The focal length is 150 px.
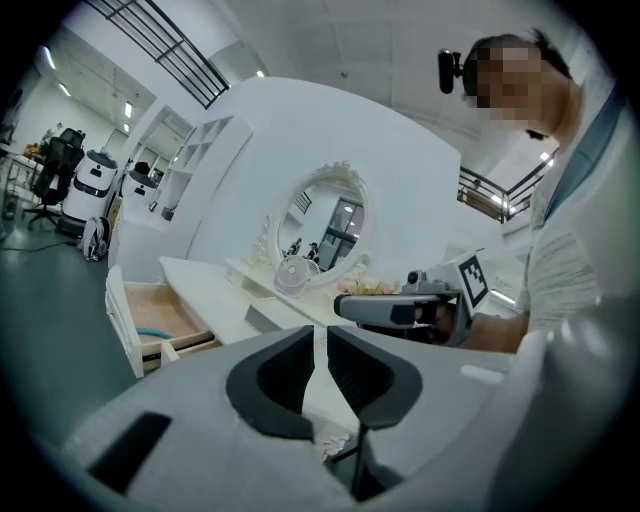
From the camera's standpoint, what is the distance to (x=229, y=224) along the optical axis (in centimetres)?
98.4

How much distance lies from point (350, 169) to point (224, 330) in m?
0.885

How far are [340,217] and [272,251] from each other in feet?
1.345

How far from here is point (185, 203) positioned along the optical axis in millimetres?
920

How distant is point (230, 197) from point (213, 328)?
1.019 m

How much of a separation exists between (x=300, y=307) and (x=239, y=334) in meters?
0.264

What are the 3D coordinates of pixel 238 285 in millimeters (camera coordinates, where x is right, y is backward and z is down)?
(-414, -699, 169)

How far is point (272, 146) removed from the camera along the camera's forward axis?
1018 mm

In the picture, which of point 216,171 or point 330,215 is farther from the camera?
point 216,171

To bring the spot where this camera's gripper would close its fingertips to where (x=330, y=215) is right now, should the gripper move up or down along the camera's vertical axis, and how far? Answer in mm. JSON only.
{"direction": "up", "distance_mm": 252}

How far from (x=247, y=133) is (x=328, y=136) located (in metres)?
0.824

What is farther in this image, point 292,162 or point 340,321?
point 292,162

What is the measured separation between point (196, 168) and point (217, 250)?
2.225 feet

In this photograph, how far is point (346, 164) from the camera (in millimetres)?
749

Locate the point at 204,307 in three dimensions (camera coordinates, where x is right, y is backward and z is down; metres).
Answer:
(-0.385, -0.413, 0.184)

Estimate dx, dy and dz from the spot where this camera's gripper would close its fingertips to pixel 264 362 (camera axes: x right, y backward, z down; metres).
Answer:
(-0.034, 0.051, -0.002)

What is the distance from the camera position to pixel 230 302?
1.741ft

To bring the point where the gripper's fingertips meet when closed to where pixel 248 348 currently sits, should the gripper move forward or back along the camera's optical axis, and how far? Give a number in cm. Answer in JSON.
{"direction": "back", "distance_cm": 4.1}

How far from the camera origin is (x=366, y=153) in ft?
2.587

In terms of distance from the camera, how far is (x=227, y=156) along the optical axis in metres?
1.062

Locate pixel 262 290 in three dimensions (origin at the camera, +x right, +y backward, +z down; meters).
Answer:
(-0.286, -0.707, 0.190)

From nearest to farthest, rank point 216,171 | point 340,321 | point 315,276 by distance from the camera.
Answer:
1. point 340,321
2. point 315,276
3. point 216,171

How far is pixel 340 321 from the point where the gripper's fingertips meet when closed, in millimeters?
566

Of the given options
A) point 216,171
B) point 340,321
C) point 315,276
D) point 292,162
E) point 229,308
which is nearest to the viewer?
point 229,308

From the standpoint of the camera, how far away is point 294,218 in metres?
0.854

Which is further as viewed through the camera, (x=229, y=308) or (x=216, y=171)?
(x=216, y=171)

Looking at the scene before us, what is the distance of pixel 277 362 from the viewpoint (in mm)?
66
